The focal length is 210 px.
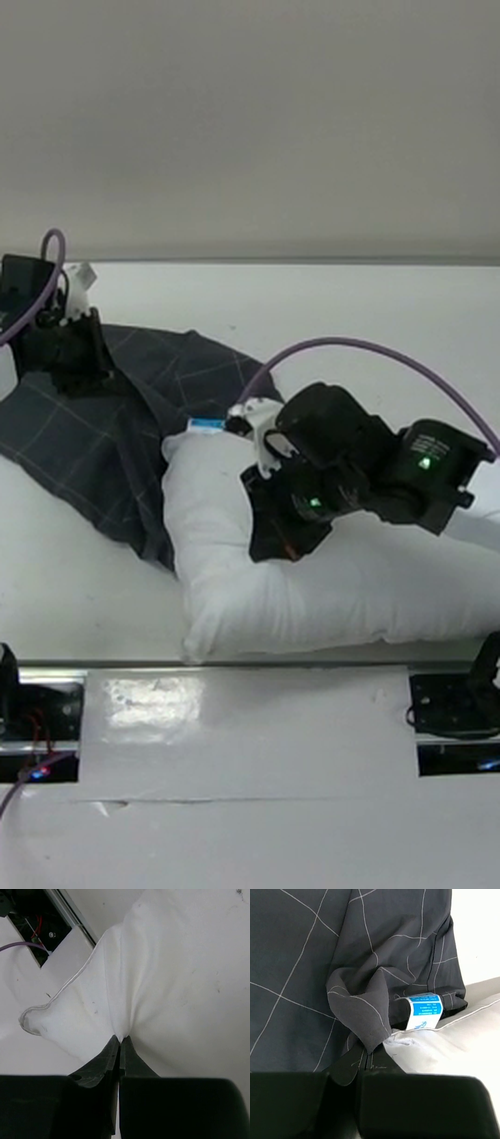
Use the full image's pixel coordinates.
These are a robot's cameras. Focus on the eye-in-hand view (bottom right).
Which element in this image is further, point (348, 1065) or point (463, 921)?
point (463, 921)

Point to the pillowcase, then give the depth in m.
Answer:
(279, 967), 0.226 m

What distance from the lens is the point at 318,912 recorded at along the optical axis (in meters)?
0.229

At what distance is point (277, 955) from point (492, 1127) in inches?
9.55

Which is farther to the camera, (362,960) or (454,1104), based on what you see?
(362,960)

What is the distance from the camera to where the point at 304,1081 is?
0.034 m

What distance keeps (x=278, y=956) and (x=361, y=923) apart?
0.101 metres

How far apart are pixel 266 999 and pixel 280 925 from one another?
8.2 cm

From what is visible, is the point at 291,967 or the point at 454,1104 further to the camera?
the point at 291,967

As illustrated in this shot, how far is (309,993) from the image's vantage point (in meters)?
0.244

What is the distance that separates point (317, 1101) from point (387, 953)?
0.231 metres

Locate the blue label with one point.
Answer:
(424, 1012)

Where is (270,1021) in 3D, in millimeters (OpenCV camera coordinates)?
(-120, 8, 235)

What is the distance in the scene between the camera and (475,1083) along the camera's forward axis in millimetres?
34

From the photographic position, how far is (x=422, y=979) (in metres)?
0.293

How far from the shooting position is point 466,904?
326 mm

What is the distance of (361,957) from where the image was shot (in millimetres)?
248

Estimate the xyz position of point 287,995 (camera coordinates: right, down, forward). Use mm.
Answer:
(-101, -22, 237)

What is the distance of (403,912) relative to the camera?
0.260m
